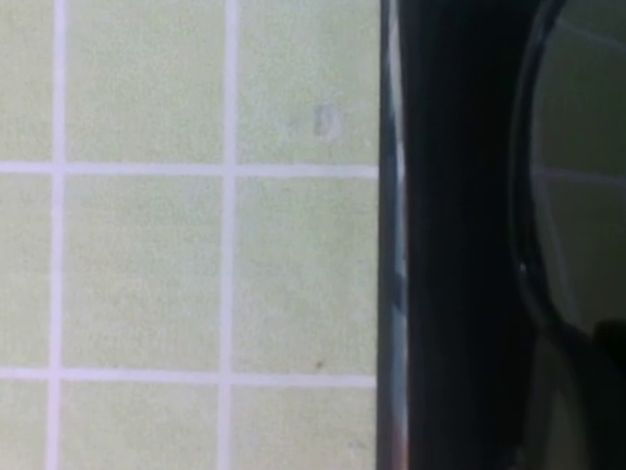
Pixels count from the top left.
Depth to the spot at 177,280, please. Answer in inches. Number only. 7.8
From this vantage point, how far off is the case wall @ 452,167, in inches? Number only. 7.0
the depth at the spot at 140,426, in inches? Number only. 7.8
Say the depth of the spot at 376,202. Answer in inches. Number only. 7.7
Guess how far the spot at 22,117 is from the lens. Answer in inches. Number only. 7.8
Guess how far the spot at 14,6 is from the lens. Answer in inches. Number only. 7.8
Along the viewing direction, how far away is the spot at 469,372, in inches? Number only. 6.9
